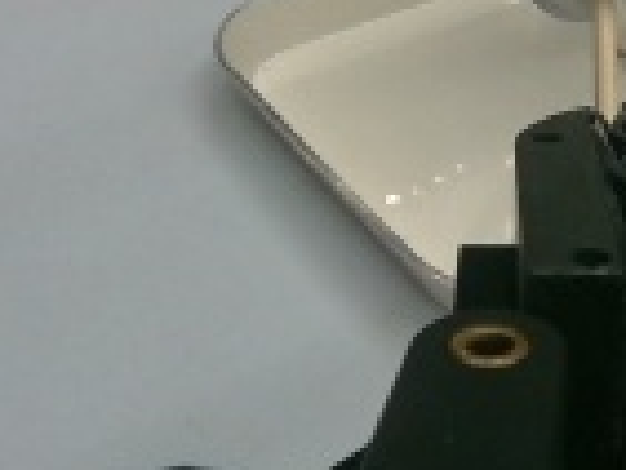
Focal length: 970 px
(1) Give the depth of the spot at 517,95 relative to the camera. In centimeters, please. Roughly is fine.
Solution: Somewhere near 29 cm.
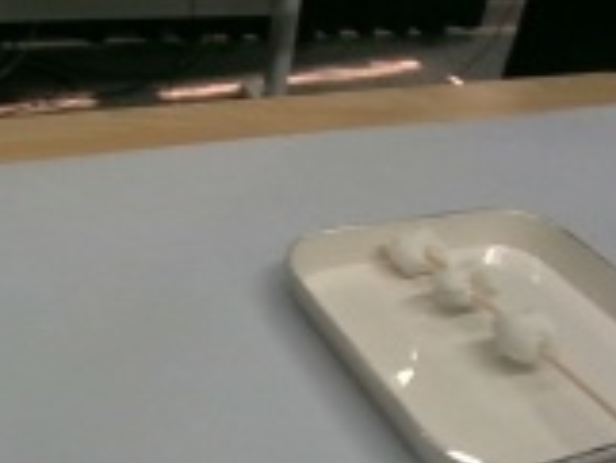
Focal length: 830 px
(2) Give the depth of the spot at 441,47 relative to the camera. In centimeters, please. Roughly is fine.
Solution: Somewhere near 275 cm.
